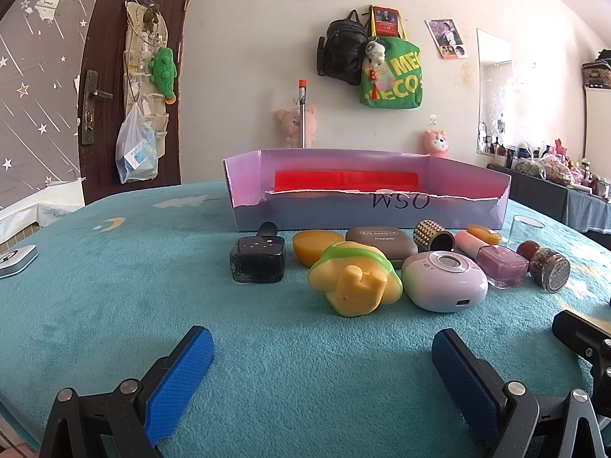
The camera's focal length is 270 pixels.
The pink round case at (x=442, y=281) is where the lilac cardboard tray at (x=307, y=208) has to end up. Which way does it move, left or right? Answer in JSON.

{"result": "right"}

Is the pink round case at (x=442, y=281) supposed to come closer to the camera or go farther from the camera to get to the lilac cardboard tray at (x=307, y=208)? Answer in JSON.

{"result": "farther"}

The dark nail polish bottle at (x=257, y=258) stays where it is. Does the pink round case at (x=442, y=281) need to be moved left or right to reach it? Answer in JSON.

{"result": "left"}

